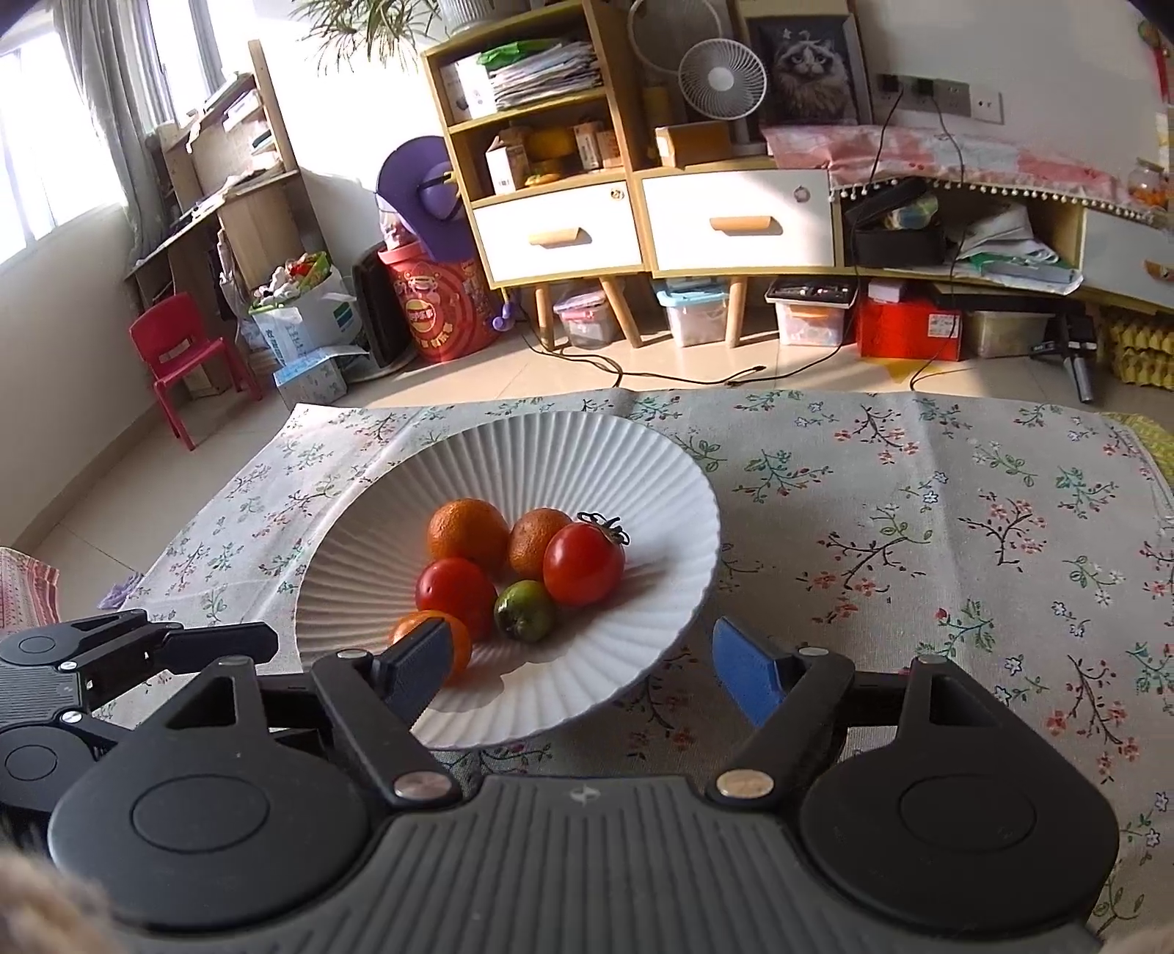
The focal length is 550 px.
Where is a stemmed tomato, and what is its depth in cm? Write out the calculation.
Position in the image: (584, 562)
Endpoints: (544, 553), (624, 567)
Size in pixels = sqrt((624 - 544)^2 + (567 - 553)^2) = 81 px
Actual size ≈ 3.3 cm
Distance from the camera = focal length * actual size / size in pixels = 550 * 3.3 / 81 = 22.4 cm
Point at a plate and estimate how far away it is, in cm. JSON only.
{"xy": [660, 470], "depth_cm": 26.4}
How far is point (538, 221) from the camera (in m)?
1.019
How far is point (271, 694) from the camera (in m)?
0.074
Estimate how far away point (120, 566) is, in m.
1.020
